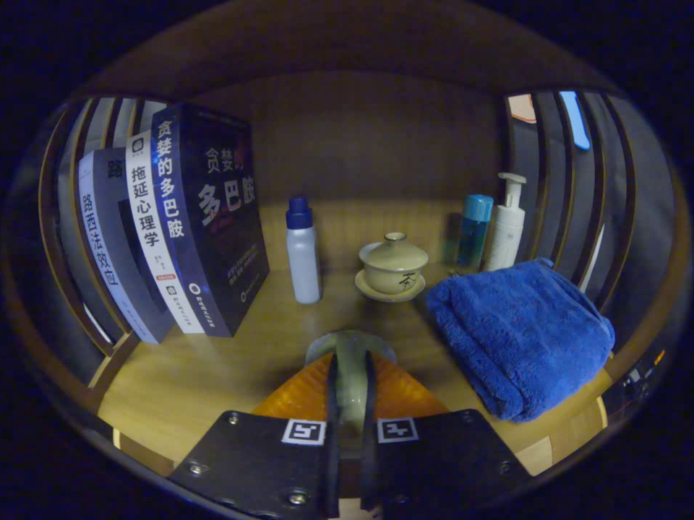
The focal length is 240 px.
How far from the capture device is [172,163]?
129mm

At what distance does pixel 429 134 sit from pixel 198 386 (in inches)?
17.18

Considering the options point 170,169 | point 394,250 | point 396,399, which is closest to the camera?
point 396,399

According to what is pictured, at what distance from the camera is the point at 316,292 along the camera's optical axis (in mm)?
265

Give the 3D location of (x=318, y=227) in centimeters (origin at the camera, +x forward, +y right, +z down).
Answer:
(33.0, -4.0, -5.3)

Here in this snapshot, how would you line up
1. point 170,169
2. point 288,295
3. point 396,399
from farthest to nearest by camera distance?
point 288,295 > point 170,169 > point 396,399

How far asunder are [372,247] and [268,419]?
25.4cm

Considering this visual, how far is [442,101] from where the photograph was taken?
0.835 ft

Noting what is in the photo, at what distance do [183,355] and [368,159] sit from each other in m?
0.350

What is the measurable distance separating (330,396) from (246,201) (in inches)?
10.14

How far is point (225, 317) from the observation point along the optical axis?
0.204 m

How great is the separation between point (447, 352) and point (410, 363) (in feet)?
0.125

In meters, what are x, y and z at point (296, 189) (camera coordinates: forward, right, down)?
(0.303, -0.068, -0.110)

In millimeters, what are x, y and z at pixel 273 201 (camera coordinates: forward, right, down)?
(307, -101, -92)

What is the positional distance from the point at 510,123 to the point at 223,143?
0.412 meters

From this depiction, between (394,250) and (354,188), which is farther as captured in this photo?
(354,188)

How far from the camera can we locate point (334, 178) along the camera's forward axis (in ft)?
0.991

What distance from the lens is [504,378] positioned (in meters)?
0.115

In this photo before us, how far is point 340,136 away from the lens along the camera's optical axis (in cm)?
27.5

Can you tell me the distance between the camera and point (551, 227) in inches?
9.16

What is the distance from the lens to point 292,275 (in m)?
0.252

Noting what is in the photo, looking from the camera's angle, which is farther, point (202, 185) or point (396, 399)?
point (202, 185)

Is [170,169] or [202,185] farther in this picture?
[202,185]
